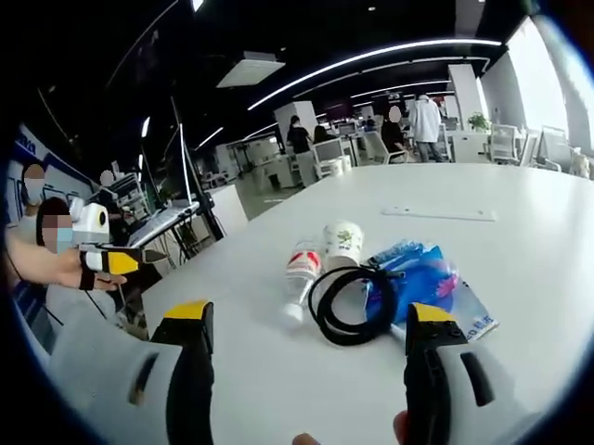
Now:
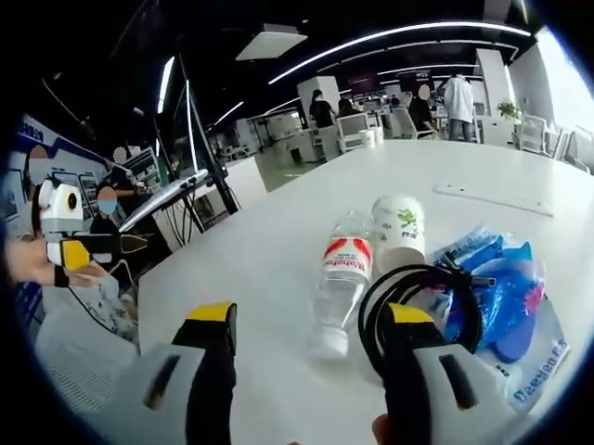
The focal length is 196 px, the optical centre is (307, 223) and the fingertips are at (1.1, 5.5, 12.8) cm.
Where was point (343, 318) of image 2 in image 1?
[300, 299]
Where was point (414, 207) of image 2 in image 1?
[352, 228]
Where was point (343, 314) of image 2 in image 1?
[300, 297]
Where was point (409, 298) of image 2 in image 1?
[343, 287]
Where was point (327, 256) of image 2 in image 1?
[289, 264]
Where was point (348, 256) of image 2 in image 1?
[303, 263]
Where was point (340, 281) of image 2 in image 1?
[297, 278]
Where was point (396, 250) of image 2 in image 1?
[334, 258]
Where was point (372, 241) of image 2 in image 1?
[320, 253]
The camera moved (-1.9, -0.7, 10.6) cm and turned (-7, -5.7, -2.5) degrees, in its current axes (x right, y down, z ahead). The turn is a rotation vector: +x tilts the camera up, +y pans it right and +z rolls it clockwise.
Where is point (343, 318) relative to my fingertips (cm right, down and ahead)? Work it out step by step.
In image 1: (300, 299)
Lens distortion: too large to triangulate
Estimated depth: about 14.0 cm
Right of the camera: about 2.9 cm
Down from the camera: about 7.6 cm
Offset = (right, down, depth) - fingertips = (2.9, 7.6, 14.0) - (1.1, 5.5, 12.8) = (1.8, 2.1, 1.2) cm
Between the fingers? no
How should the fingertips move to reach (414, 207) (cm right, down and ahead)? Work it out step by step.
In image 1: (352, 228)
Lens distortion: too large to triangulate
Estimated depth: about 20.6 cm
Right of the camera: about 12.6 cm
Down from the camera: about -1.9 cm
Offset = (right, down, depth) - fingertips = (12.6, -1.9, 20.6) - (1.1, 5.5, 12.8) = (11.5, -7.4, 7.8) cm
Between the fingers? no
